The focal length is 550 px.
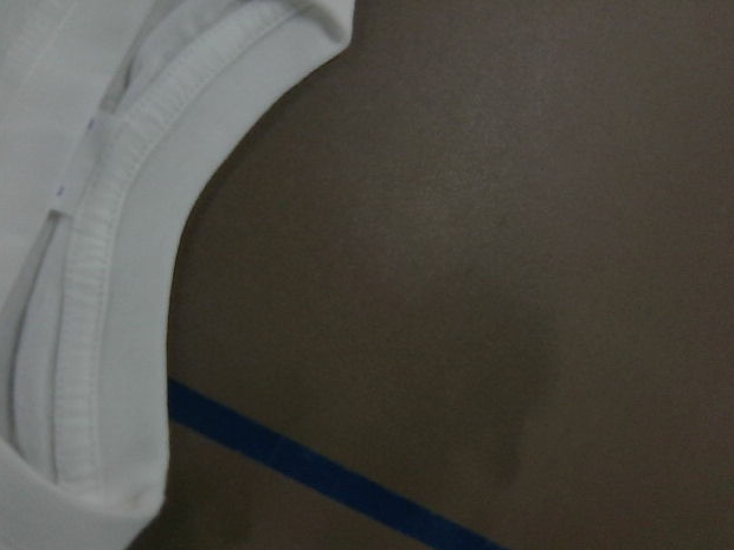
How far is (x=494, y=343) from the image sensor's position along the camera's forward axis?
18.2cm

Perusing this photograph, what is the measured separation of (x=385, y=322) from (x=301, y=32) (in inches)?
3.72

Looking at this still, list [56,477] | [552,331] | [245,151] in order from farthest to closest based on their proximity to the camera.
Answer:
1. [552,331]
2. [245,151]
3. [56,477]

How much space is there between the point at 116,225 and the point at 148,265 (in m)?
0.014

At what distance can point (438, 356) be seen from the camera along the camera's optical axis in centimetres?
17.7

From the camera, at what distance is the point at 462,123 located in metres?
0.183

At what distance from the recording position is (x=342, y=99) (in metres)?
0.174

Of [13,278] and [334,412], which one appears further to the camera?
[334,412]

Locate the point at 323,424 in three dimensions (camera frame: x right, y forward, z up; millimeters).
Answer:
(-13, 166, -45)

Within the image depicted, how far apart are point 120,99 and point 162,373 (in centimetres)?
7.8

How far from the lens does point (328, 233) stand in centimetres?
17.0

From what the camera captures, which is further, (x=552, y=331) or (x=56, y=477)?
(x=552, y=331)

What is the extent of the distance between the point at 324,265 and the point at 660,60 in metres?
0.153

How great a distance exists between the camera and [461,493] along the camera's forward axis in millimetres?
175

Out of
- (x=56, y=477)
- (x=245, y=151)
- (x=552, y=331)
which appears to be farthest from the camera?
(x=552, y=331)

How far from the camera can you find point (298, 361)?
0.165 meters

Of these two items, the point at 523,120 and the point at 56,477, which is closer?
the point at 56,477

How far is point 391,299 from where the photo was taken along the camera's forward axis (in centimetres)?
17.4

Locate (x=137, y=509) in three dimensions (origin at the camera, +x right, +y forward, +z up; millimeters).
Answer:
(-61, 146, -62)

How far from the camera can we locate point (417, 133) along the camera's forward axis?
7.04 inches

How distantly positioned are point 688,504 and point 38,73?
25.4 cm

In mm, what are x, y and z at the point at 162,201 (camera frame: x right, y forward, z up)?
(-58, 156, 21)

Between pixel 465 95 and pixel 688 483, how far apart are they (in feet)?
0.529
